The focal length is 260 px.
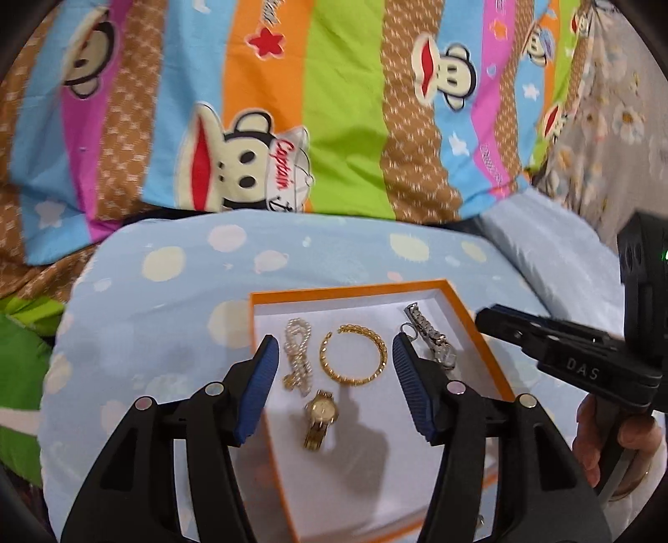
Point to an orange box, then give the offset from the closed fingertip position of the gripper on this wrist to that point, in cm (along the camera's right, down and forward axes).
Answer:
(334, 290), offset (0.1, -1.8, 9.8)

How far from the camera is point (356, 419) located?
17.3cm

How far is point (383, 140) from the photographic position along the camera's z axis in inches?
15.75

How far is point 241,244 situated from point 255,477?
9.20 inches

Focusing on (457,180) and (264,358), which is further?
(457,180)

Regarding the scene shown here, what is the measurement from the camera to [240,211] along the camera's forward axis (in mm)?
325

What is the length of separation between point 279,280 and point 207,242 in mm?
101

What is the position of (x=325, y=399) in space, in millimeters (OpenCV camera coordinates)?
(-6, 93, 170)

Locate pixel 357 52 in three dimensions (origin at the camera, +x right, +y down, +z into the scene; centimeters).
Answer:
(4.2, -39.5, 33.7)

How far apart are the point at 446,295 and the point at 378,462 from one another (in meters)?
0.187

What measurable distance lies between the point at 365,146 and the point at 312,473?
1.464 feet

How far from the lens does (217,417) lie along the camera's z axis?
0.060m

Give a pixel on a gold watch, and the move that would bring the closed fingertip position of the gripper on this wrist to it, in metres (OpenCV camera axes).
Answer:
(320, 412), offset (-0.009, 0.064, 0.031)

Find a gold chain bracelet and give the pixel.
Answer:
(380, 346)

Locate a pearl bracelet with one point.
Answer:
[297, 355]

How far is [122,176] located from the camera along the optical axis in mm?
272

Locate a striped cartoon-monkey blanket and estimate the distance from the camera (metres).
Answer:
[334,105], 0.356 metres

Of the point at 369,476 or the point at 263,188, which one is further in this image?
the point at 263,188

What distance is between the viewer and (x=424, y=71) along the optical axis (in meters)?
0.393

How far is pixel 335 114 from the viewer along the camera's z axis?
361 mm

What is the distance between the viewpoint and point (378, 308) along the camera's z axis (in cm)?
25.5

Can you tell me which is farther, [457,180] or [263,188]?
[457,180]

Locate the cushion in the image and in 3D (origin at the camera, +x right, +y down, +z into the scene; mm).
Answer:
(167, 293), at (-161, 21, 210)
